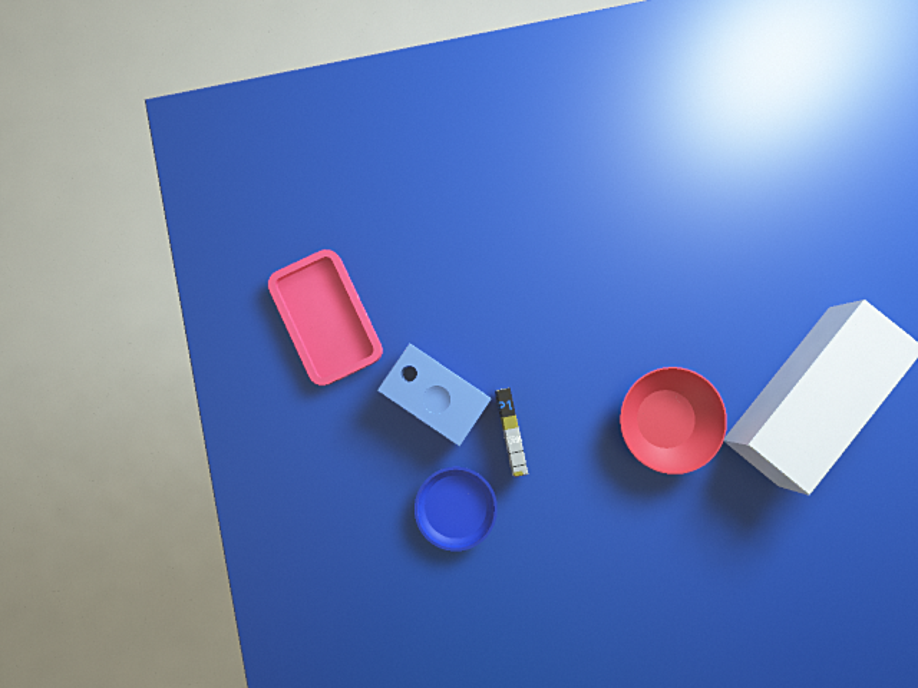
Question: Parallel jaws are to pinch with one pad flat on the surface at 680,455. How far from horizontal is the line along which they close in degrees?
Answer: 48

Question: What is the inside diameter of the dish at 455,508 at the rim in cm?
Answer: 6.2

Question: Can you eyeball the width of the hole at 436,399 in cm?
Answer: 2.2

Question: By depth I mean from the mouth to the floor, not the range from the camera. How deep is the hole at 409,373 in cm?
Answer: 2.1

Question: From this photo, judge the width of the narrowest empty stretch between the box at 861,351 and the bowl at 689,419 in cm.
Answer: 0.9

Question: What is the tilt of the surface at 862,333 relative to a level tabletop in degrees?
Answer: 0

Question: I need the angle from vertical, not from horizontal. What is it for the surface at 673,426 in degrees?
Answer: 90

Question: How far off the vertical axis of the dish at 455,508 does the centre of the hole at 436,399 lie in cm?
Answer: 8.8

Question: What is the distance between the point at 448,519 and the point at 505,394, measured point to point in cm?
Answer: 11.2

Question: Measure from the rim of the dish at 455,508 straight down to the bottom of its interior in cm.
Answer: 0.9

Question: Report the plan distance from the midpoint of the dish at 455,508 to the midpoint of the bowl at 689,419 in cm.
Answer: 18.5

